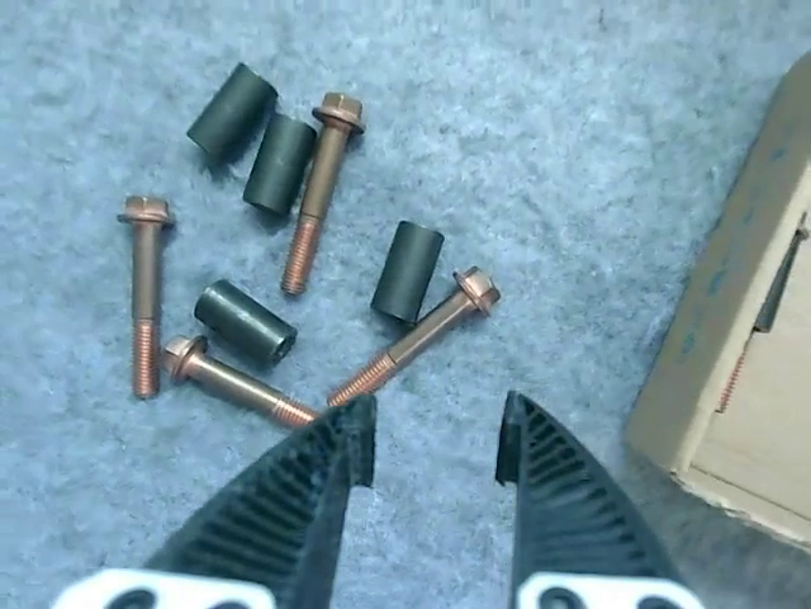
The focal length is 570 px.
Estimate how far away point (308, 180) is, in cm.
21.2
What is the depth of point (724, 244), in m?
0.19
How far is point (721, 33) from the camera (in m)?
0.21
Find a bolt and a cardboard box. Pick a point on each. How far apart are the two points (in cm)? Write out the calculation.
Bolt: at (338, 113), depth ≈ 20.5 cm
Cardboard box: at (733, 415), depth ≈ 20.6 cm
Gap across the image ≈ 17.8 cm
Depth gap = 20.6 - 20.5 = 0.1 cm
Total distance = √(gap across the image² + depth gap²) = √(17.8² + 0.1²) = 17.8 cm
